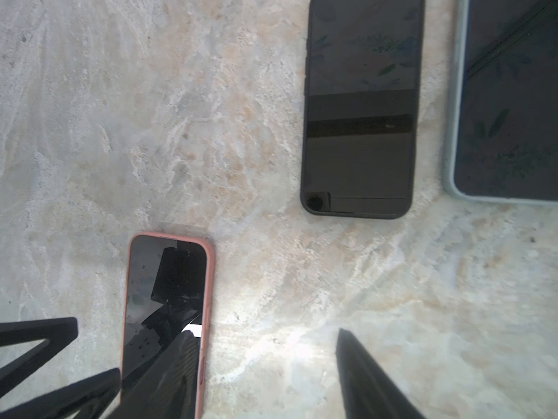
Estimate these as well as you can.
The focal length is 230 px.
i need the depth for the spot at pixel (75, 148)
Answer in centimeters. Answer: around 21.0 centimeters
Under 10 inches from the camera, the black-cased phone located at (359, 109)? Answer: yes
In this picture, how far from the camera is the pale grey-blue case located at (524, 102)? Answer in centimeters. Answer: around 14.8 centimeters
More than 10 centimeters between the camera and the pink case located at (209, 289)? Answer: yes
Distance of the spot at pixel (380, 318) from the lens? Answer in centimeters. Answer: around 17.1 centimeters
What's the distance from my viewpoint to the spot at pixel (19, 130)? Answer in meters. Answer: around 0.220 meters
